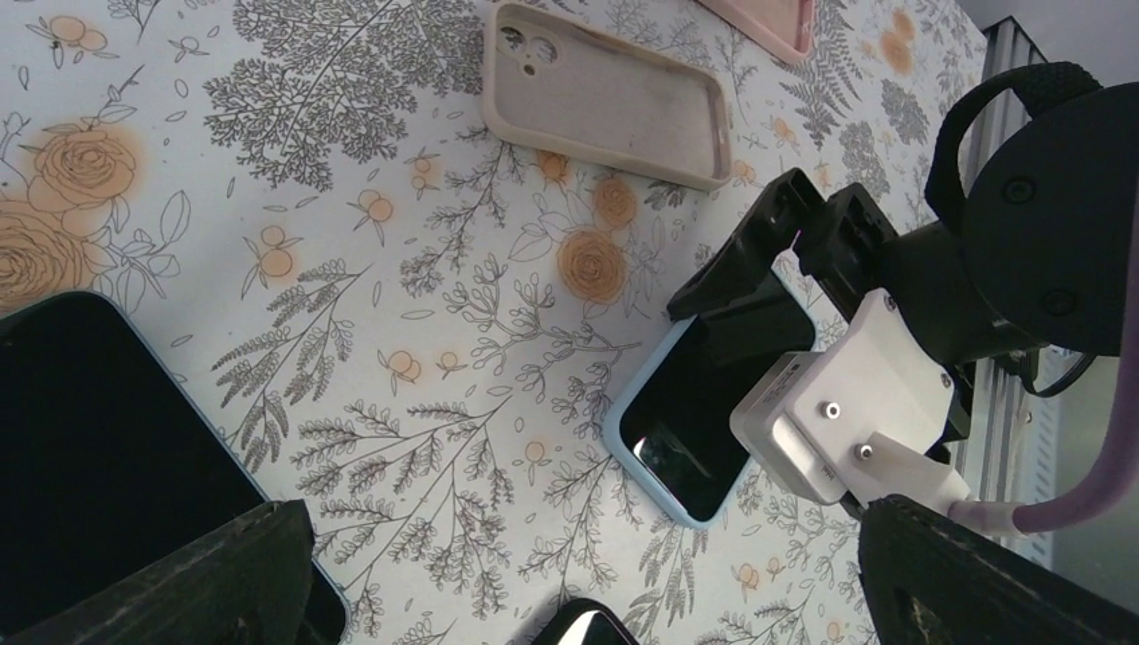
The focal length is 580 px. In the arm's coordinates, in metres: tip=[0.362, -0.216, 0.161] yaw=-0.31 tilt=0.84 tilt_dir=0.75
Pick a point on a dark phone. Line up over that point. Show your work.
Dark phone: at (94, 445)
Spot straight below the gripper: (397, 504)
Offset right in the picture ≈ -0.097 m
Offset up in the picture ≈ 0.019 m
Picture right, in the arm's axes = (cos(yaw), sin(yaw)) = (cos(-0.31), sin(-0.31)) = (0.952, -0.305)
Picture up, in the arm's axes = (-sin(yaw), cos(yaw)) = (0.305, 0.952)
Move = offset right × picture right + offset up × picture up = -0.097 × (0.952, -0.305) + 0.019 × (0.305, 0.952) = (-0.087, 0.048) m
Goal = tip + move = (0.362, -0.216) + (-0.087, 0.048) = (0.275, -0.168) m
Distance to move = √((-0.087)² + 0.048²) = 0.099 m
Lined up to begin with (within 0.02 m)? 0.099 ≥ 0.02, so no
